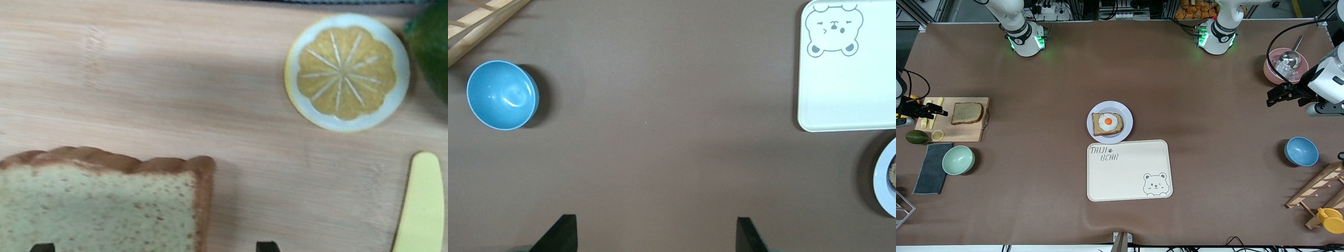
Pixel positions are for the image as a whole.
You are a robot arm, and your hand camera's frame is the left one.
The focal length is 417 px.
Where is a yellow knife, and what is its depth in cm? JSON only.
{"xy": [412, 230], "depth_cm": 21.2}
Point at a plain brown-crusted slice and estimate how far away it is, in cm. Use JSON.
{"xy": [100, 246], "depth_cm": 24.0}
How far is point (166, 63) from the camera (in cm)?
22.8
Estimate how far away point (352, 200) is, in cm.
21.7
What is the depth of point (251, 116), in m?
0.22
